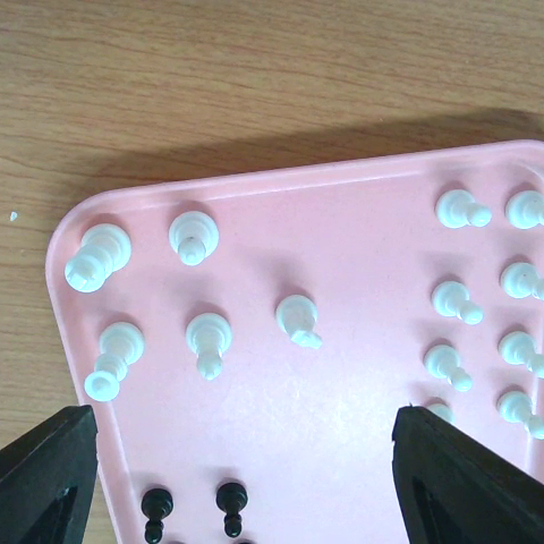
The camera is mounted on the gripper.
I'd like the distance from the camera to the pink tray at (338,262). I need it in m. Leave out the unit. 0.189
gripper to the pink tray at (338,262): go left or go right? right
